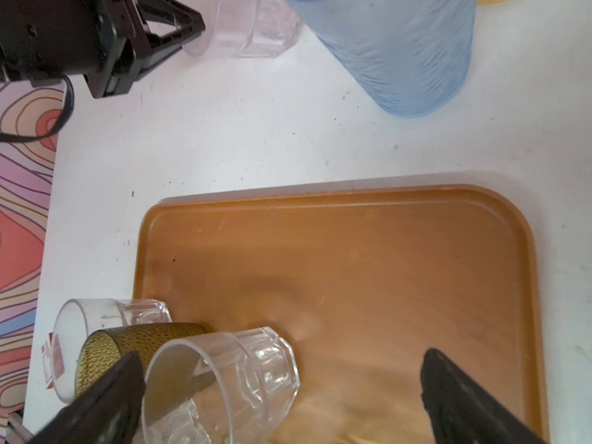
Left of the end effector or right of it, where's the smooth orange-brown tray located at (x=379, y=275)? Right
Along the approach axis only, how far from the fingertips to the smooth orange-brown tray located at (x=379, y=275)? 10cm
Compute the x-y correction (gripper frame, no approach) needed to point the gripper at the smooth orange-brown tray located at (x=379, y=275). Right by 8cm; down by 5cm
